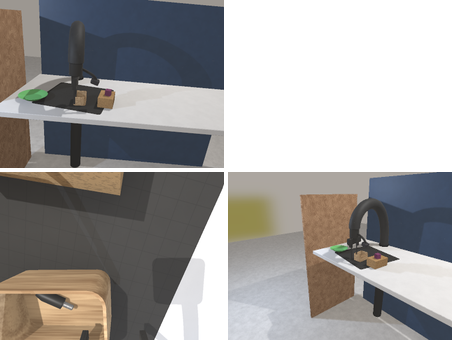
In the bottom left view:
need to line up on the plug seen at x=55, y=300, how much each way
2.2 in to the left; 1.1 in up
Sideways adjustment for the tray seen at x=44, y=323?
3.1 in to the left
